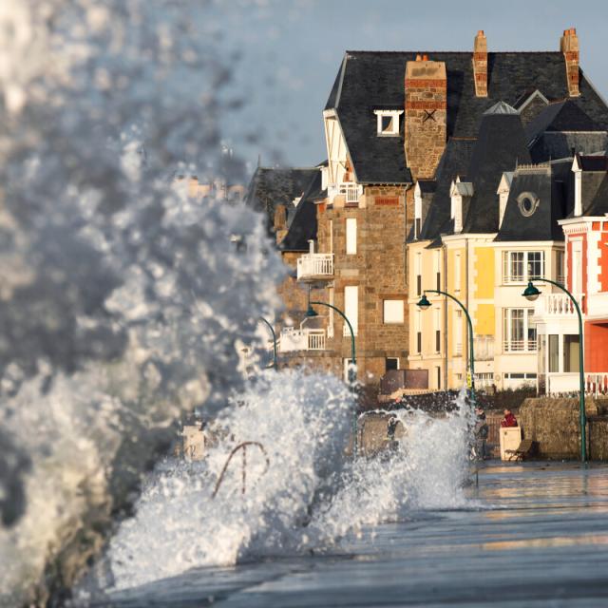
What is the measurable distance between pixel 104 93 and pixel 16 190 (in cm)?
106

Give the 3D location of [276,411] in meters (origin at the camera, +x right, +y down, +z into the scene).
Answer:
(-0.35, 1.40, 26.56)

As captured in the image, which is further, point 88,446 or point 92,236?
point 88,446

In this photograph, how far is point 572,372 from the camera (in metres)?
69.2

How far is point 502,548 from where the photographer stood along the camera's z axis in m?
24.8

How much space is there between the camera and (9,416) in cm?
1266

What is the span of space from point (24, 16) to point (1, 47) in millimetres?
225

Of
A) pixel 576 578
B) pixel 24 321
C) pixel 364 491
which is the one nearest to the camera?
pixel 24 321

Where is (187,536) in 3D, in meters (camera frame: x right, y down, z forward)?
(-1.37, 2.74, 24.16)

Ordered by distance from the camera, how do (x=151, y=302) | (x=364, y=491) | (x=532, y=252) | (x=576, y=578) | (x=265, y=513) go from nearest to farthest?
(x=151, y=302)
(x=576, y=578)
(x=265, y=513)
(x=364, y=491)
(x=532, y=252)

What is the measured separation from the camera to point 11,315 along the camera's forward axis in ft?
37.7

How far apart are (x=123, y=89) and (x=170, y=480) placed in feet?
58.8

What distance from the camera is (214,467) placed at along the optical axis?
26953 mm

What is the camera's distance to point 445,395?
78.8m

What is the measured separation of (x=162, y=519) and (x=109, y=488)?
7.59m

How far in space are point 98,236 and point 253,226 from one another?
644cm

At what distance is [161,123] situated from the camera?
13266 mm

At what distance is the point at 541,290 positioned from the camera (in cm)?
7938

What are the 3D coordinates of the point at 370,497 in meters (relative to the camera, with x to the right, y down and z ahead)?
(1.09, 3.19, 33.72)

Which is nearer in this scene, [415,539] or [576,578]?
[576,578]

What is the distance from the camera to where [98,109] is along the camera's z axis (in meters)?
12.1

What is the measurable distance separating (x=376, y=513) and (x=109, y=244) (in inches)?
786

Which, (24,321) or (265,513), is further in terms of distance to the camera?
(265,513)
